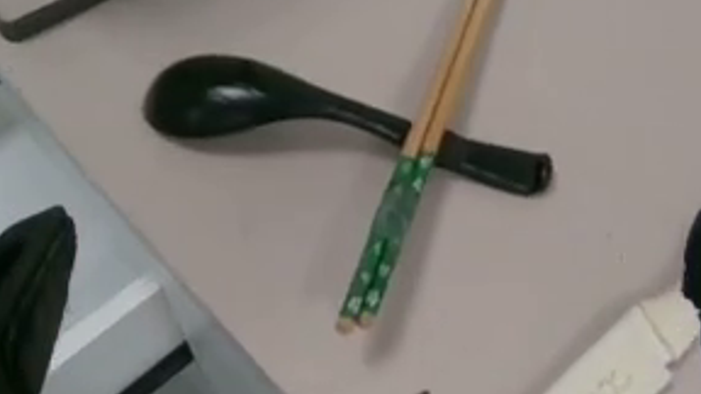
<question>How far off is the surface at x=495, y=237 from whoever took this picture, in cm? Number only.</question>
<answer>31.4</answer>
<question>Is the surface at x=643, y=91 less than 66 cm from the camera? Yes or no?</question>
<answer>yes</answer>
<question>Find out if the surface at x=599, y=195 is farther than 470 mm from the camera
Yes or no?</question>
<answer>no</answer>
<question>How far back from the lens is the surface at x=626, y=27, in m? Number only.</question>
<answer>0.371</answer>
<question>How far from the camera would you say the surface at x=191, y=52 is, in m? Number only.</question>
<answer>0.350</answer>
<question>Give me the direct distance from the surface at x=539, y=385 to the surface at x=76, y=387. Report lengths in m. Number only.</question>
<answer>0.435</answer>
